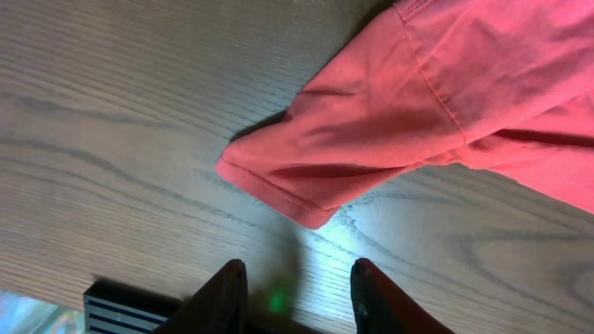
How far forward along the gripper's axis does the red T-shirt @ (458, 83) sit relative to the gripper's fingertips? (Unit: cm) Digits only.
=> 14.5
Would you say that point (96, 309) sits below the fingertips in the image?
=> yes
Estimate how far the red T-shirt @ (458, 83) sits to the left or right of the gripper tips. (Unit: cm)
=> 11.3 to the right
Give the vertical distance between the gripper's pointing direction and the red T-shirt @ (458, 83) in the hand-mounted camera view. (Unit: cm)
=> 3.2 up
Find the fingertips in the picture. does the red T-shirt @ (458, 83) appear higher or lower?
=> higher
